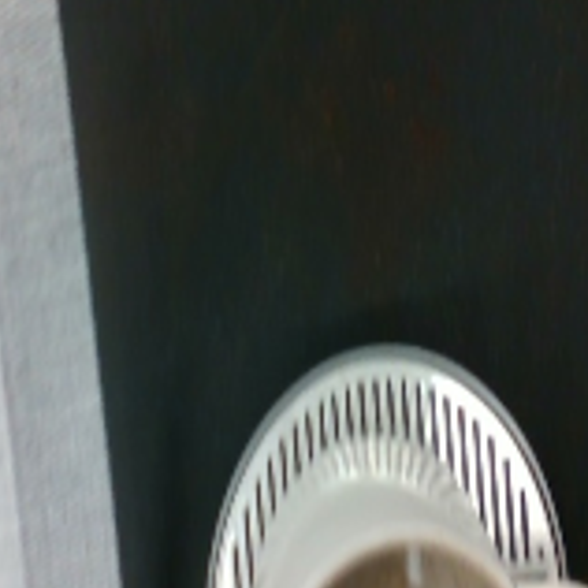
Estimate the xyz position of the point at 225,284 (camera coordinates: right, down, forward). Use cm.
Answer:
(-3.0, -0.3, 39.7)

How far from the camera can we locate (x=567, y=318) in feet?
1.321

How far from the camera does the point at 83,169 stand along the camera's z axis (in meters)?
0.393

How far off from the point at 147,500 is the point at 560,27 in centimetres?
22.5

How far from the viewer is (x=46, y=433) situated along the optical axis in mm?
399

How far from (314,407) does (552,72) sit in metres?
0.142

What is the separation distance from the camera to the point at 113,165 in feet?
1.290

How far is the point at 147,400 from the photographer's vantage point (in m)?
0.398

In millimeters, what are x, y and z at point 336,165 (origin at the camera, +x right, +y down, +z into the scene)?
(19, -37, 396)

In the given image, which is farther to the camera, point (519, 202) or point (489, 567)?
point (519, 202)

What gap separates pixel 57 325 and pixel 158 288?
0.045m

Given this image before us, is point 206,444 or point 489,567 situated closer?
point 489,567

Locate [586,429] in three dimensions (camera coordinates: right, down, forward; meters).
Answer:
(0.128, 0.039, 0.405)

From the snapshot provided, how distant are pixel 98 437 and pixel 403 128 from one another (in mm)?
160

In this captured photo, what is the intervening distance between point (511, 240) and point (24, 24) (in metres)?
0.219

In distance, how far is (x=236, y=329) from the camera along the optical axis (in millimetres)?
398

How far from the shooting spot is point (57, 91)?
15.42 inches

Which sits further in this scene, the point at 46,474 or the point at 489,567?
the point at 46,474

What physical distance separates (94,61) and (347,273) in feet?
0.411

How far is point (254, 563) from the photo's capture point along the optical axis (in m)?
0.375

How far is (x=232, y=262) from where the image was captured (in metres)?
0.397
